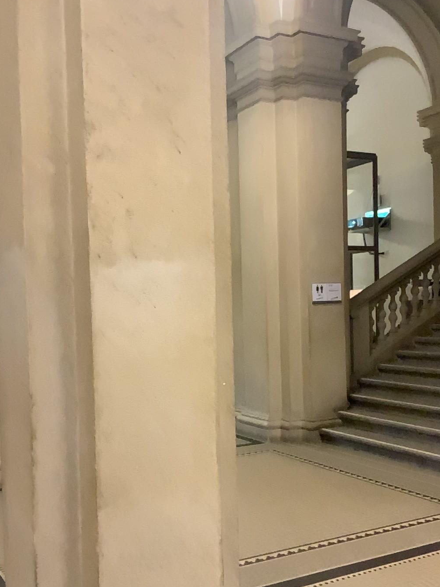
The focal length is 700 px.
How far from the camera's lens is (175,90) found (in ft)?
9.11

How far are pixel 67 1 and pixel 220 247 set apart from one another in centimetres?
111

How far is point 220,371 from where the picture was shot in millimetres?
3007

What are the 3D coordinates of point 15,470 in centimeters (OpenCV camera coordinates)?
(-80, 69, 271)

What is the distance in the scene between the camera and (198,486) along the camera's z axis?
110 inches

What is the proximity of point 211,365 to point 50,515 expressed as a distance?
87cm

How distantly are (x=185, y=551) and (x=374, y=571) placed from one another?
167 centimetres

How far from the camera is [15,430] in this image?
2704 millimetres

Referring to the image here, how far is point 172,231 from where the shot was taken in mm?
2746

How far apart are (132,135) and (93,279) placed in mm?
570

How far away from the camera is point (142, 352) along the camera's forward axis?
2.68m

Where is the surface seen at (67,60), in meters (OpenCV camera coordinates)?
(-0.57, -0.87, 2.63)

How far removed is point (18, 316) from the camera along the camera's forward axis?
106 inches

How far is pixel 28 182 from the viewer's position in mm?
2687

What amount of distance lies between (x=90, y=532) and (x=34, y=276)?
1.01 metres

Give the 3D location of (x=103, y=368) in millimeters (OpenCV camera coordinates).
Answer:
(-440, 282, 2618)

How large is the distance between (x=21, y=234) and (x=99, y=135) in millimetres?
485

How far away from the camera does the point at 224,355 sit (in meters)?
3.02
